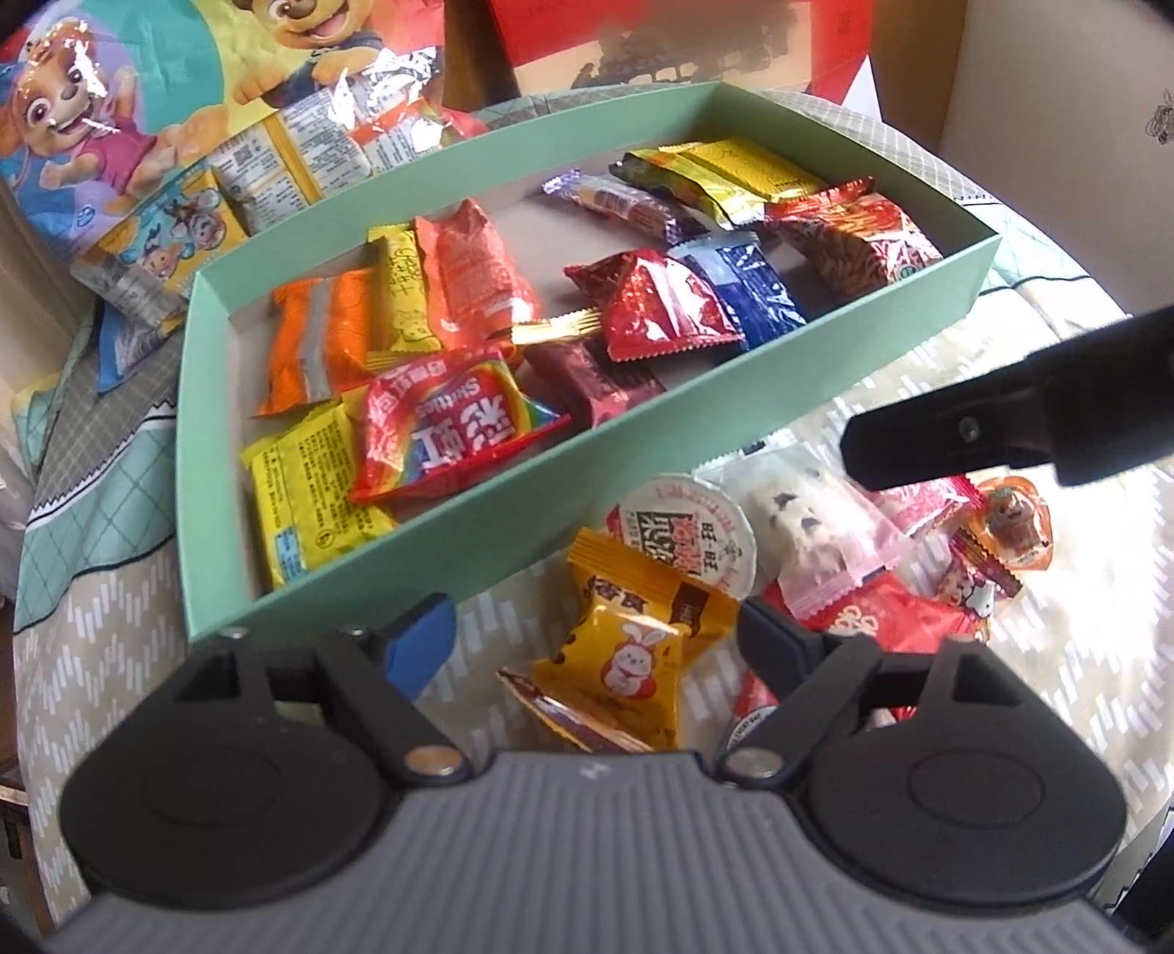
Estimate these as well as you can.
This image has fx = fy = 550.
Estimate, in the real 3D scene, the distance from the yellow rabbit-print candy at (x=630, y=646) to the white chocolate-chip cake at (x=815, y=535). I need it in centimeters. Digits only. 6.9
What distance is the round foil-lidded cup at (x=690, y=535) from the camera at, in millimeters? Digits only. 168
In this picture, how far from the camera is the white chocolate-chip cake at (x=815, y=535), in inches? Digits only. 6.4
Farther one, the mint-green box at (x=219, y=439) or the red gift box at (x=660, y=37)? red gift box
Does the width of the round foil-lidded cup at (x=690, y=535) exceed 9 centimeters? No
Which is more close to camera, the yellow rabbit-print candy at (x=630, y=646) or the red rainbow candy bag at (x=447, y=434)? yellow rabbit-print candy
